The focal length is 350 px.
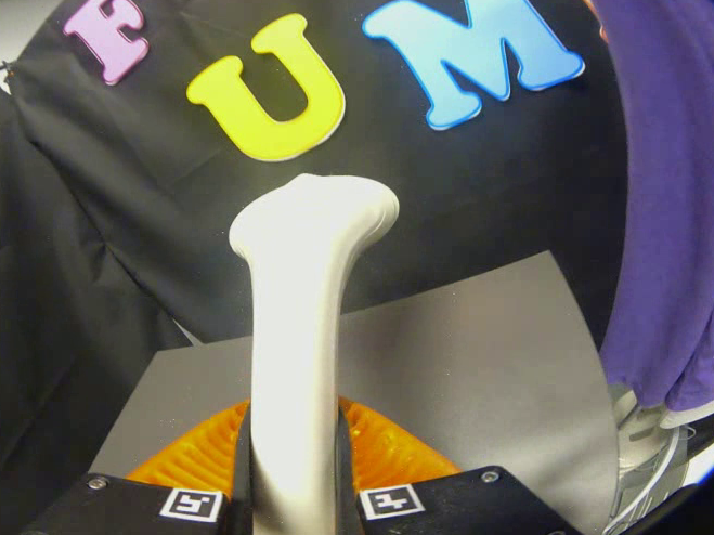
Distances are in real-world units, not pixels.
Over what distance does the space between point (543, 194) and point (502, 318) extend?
534 millimetres

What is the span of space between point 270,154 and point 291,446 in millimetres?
690

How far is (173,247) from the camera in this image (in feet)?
2.640

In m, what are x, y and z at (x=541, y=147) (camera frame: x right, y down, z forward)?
(0.390, -0.266, 0.619)

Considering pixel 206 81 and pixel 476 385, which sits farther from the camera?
pixel 206 81

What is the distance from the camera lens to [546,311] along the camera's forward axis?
10.17 inches

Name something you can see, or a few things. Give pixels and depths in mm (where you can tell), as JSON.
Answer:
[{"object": "purple garment", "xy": [690, 171]}, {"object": "white garment steamer", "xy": [295, 346], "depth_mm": 122}]

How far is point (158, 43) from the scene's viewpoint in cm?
52.9

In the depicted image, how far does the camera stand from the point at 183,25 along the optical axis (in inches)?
20.09

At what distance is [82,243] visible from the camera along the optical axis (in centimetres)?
73.0

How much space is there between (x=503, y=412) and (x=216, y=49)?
80.0 cm

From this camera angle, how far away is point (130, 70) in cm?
55.9

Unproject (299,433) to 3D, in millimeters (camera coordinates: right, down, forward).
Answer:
(-16, 64, 105)

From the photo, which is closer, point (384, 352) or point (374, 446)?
point (374, 446)

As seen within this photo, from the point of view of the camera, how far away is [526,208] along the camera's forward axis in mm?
696

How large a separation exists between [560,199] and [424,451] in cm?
75.2

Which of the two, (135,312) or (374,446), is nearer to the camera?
(374,446)

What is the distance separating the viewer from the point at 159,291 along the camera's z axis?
0.860m
